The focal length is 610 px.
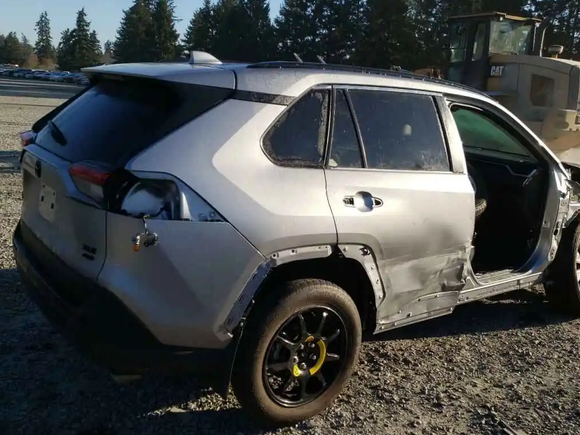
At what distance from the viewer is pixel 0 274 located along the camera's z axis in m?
5.28

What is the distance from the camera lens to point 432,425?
3.39m

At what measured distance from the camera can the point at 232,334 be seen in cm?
299

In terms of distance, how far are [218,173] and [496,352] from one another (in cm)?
265

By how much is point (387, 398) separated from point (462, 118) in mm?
3201

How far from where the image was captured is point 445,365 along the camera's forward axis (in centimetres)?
414

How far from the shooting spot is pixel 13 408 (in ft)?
10.9

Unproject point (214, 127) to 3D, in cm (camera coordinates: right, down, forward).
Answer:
(-36, -44, 297)

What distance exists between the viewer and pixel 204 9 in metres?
77.4

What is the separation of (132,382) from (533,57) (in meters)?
13.4

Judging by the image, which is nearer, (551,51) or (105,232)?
(105,232)

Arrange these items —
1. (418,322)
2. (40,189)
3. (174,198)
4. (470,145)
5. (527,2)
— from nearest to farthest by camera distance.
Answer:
(174,198) → (40,189) → (418,322) → (470,145) → (527,2)

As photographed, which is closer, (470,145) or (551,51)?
(470,145)

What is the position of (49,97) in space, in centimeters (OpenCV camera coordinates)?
(-1543, -770, 3986)

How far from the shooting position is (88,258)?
292 cm

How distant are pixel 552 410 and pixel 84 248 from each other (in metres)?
2.81

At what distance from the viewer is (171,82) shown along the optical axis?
10.1 ft

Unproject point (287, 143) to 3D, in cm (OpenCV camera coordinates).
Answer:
(-1, -38, 320)

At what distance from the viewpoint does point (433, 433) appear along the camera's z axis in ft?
10.9

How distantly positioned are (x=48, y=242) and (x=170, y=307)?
898 millimetres

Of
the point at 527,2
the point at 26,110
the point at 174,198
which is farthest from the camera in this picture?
the point at 527,2

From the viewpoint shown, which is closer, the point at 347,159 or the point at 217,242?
the point at 217,242

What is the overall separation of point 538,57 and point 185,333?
1349 cm
